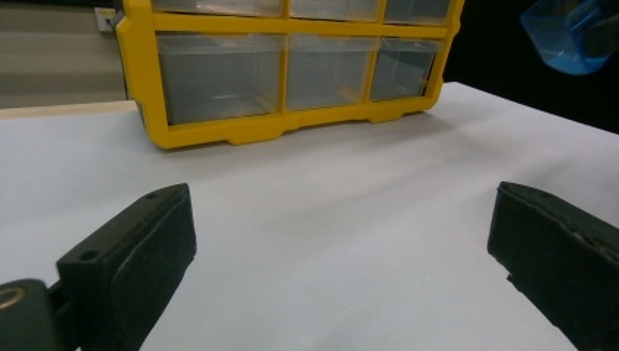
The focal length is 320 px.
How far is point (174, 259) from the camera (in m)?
0.080
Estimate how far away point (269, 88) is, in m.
0.337
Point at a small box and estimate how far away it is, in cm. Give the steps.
Pixel: (219, 69)
Edge pixels: (221, 35), (221, 117)
Size in the image = 117 - 35 = 82 px
Actual size ≈ 8.1 cm
Depth = focal length × actual size / size in the image = 320 × 8.1 / 82 = 31.6 cm
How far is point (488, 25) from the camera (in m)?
1.065
